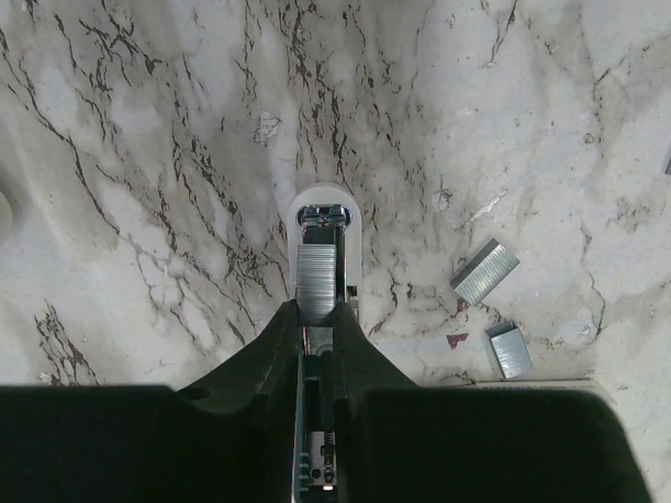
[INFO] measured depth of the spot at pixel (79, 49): 14.2 cm
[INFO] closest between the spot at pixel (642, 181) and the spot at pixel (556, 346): the spot at pixel (642, 181)
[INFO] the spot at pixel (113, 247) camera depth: 16.7 cm
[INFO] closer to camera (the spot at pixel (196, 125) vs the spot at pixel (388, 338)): the spot at pixel (196, 125)
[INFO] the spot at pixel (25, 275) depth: 17.1 cm
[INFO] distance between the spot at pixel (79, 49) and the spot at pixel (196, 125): 4.3 cm
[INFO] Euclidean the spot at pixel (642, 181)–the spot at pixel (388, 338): 11.5 cm
